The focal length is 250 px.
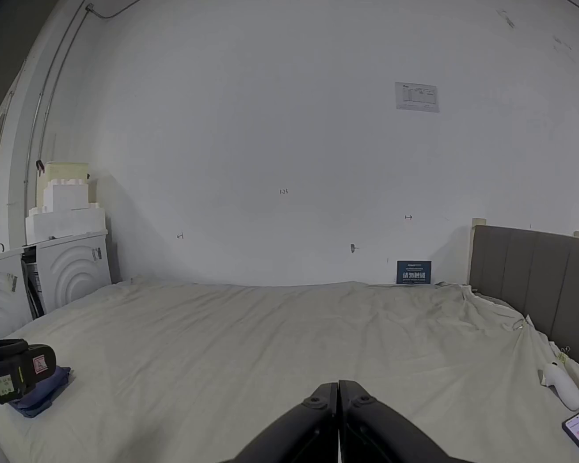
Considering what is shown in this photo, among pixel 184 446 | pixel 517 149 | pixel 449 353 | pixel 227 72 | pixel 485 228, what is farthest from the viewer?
pixel 227 72

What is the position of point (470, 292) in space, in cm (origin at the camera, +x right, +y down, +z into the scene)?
(68.3, 21.3, 75.9)

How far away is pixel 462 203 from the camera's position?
1034 millimetres

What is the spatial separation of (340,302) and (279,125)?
3.002 ft

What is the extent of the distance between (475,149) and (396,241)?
2.126 feet

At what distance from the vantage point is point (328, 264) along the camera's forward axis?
121.5 cm

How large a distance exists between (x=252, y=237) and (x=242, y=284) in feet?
0.851

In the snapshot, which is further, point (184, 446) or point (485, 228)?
point (485, 228)

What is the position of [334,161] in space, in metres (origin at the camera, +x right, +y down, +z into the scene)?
(0.207, -0.345, 1.185)

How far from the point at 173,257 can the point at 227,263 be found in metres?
0.378

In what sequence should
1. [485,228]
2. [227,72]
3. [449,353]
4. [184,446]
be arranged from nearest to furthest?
[184,446] → [449,353] → [485,228] → [227,72]

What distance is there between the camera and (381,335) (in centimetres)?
59.4

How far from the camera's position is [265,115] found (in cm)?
125.8

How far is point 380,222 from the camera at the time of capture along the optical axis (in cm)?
114.5

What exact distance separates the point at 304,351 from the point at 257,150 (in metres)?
1.026

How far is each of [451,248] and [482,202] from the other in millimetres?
302

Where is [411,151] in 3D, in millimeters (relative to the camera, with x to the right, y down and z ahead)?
(564, -410, 1089)

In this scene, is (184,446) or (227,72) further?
(227,72)

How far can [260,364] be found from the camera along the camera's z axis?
51.6cm

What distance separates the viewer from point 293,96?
47.89 inches

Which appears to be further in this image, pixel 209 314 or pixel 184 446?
pixel 209 314

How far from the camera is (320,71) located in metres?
1.173

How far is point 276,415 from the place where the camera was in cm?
35.2
